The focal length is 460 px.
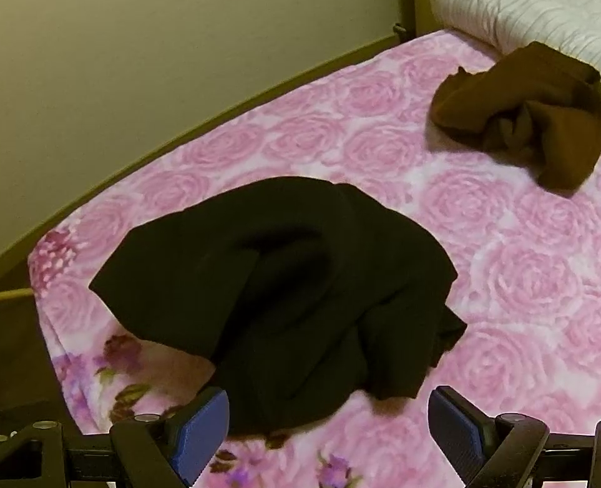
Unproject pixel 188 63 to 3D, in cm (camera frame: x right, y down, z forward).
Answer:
(-37.9, -61.7, 145.9)

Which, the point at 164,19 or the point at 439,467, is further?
the point at 164,19

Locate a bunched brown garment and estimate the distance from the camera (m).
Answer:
[525,113], 0.602 m

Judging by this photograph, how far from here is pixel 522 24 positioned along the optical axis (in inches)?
28.57

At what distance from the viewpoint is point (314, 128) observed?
2.438ft

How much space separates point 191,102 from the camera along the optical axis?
156.5 centimetres

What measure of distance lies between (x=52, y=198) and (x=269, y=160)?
1090 mm

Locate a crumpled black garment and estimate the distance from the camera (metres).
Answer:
[288, 301], 0.441 metres

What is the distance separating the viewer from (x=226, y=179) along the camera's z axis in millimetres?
685

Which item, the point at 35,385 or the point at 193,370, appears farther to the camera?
the point at 35,385

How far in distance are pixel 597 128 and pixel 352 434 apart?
0.582m

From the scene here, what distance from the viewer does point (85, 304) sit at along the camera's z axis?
0.573 meters

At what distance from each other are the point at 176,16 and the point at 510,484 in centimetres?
154.3

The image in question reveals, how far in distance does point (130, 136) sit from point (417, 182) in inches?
46.26

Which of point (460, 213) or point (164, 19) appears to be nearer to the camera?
point (460, 213)

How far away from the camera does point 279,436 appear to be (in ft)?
1.427

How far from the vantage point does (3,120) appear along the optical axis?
117.2 cm

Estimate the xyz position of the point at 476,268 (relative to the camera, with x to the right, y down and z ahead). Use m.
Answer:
(0.217, 0.028, 0.543)

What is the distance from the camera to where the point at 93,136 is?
1413 millimetres
